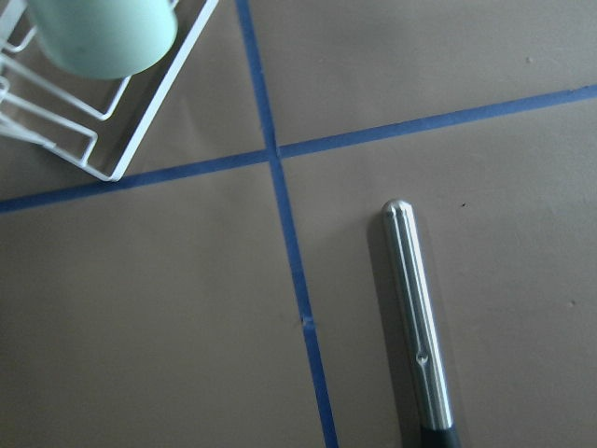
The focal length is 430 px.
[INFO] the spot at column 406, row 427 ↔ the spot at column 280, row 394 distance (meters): 0.102
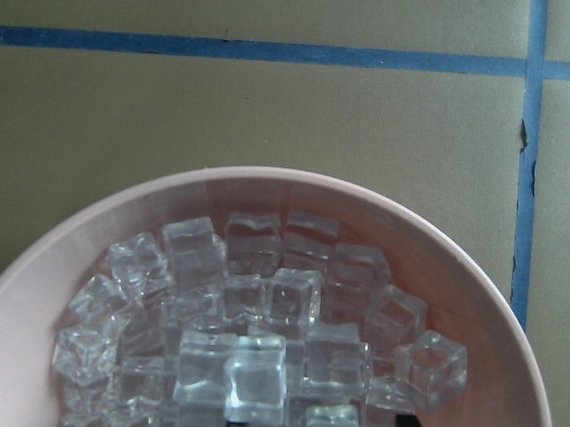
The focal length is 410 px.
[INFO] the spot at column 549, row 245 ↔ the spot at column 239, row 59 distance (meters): 0.204
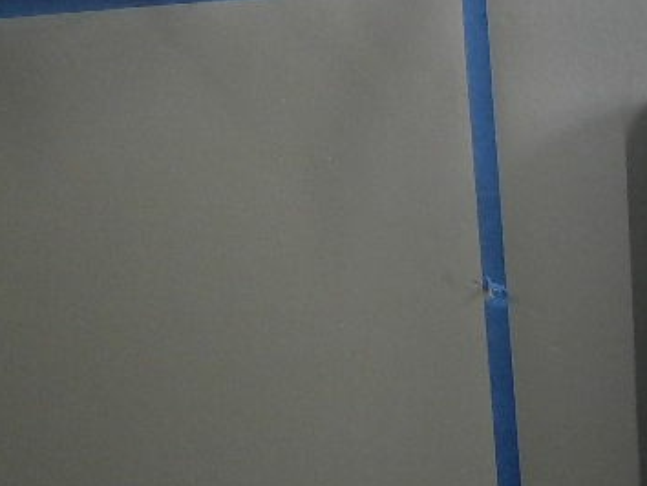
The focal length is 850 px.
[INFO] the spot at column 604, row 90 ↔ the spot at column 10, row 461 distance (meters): 0.291
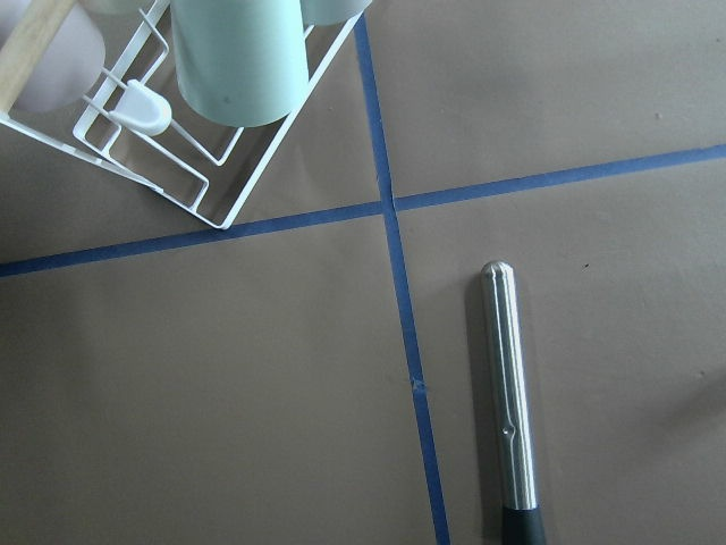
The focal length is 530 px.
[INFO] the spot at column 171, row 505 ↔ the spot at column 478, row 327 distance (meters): 0.261
